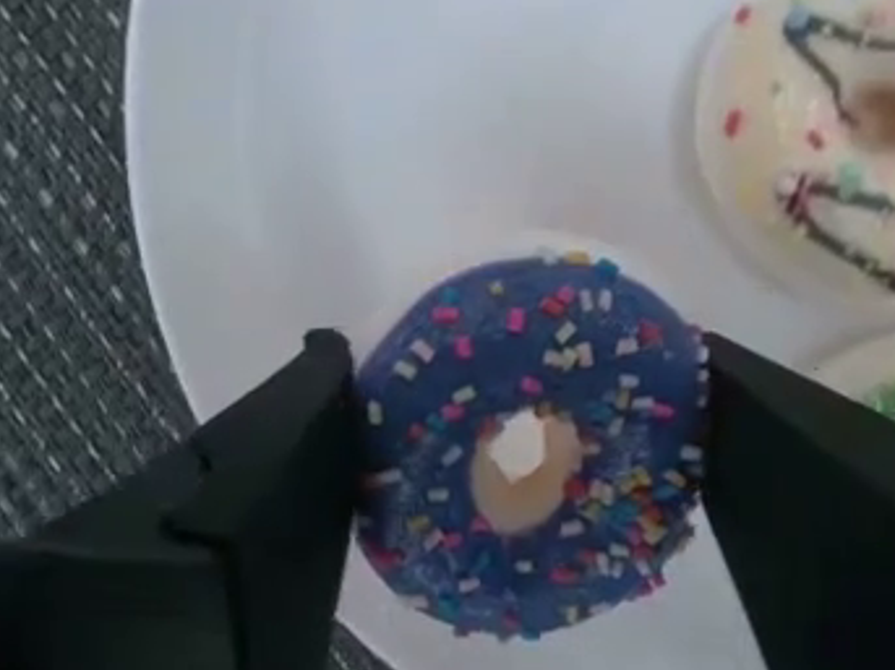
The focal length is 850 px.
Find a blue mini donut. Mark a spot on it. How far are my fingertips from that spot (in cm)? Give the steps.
Where the fingertips would meet: pixel (528, 365), depth ≈ 10.9 cm
Blue mini donut: pixel (546, 335), depth ≈ 8.7 cm
Ahead = object depth - fingertip depth = 8.7 - 10.9 = -2.2 cm
Right of the fingertips ≈ 0.0 cm
Down from the fingertips ≈ -0.7 cm
Straight-line distance = √(ahead² + right² + down²) = √((-2.2)² + 0.0² + (-0.7)²) = 2.3 cm
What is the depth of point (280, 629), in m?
0.07
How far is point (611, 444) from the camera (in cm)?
9.1
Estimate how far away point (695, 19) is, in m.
0.12
